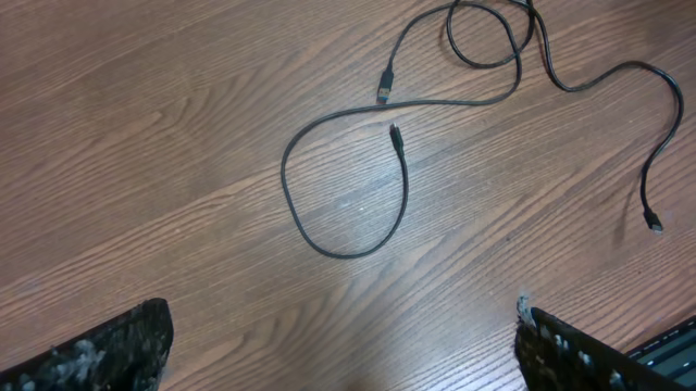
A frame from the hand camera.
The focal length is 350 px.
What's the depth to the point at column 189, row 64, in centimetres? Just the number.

43.8

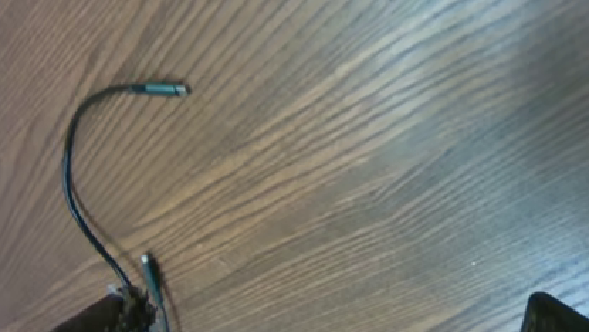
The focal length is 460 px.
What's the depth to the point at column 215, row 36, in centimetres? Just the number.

29.8

